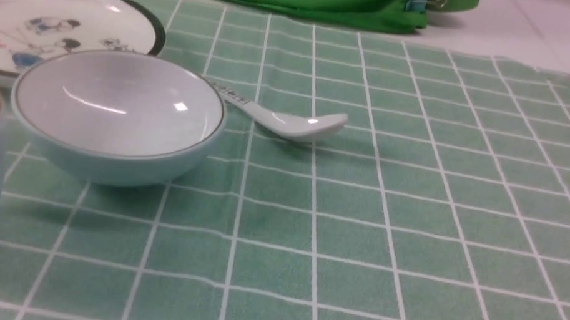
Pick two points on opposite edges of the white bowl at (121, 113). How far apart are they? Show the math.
Real size ≈ 12.1 cm
Edges: (14, 112), (223, 124)
Size in pixels = √((223 - 14)² + (124 - 112)²) = 209 px
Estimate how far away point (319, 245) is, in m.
0.35
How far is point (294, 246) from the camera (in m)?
0.34
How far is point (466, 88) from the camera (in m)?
0.55
